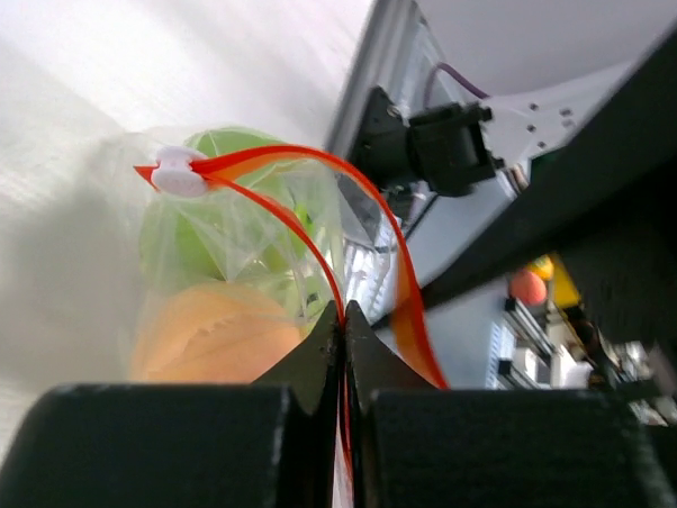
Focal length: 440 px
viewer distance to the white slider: 15.6 cm
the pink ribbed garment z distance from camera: no pink ribbed garment in view
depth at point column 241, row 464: 3.1 cm
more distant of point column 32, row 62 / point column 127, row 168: point column 127, row 168
